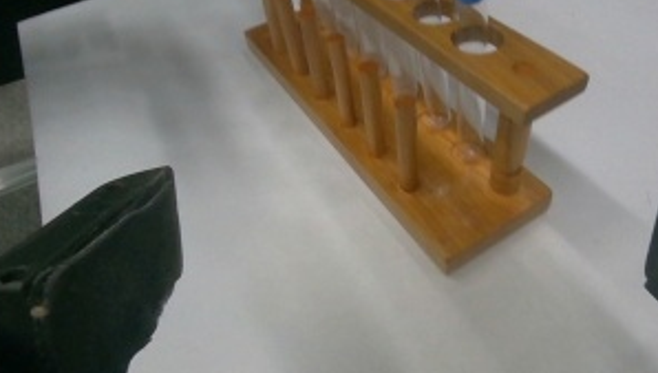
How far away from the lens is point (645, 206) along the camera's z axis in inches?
9.20

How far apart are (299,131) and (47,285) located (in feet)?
0.82

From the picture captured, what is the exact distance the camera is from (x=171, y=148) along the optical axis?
1.010ft

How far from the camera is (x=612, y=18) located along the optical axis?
33.9 centimetres

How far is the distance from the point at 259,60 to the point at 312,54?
92mm

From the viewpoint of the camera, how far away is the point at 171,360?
217mm

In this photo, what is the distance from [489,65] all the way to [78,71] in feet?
1.06

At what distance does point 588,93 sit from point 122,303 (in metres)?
0.30

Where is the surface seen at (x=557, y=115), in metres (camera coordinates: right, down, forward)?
(0.140, -0.043, 0.283)

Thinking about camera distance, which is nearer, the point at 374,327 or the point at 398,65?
the point at 374,327

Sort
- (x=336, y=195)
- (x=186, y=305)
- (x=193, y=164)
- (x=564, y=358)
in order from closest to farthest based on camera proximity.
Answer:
(x=564, y=358)
(x=186, y=305)
(x=336, y=195)
(x=193, y=164)

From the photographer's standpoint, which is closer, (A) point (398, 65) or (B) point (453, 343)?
(B) point (453, 343)

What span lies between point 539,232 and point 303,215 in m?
0.12

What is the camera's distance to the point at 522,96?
0.17 metres

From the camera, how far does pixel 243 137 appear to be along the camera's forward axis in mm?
307

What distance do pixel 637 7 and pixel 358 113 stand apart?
0.811 ft

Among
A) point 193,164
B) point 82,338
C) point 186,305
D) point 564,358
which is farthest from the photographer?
point 193,164

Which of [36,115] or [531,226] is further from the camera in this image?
[36,115]

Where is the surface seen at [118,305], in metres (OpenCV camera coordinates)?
(-0.030, 0.017, 0.071)

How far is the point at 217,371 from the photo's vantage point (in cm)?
21.2

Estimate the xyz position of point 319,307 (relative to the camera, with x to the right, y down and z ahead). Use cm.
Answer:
(-0.4, 5.5, 22.4)

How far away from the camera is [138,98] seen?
13.66 inches

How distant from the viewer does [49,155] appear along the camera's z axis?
318 millimetres
